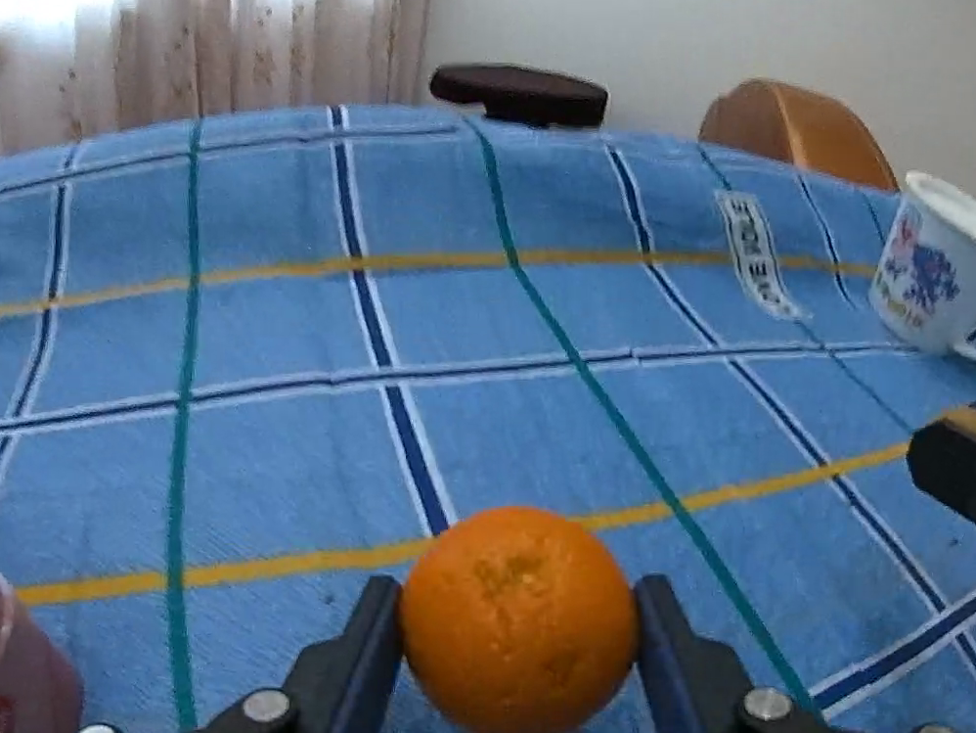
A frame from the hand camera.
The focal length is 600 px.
Give your best guess for how wide the round orange fruit at (x=517, y=621) is. (in mm) Format: JSON
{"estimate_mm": 43}

As seen in the photo, which lies farther from the camera: the round orange fruit at (x=517, y=621) or the blue checked tabletop at (x=300, y=378)? Format: JSON
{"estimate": "blue checked tabletop"}

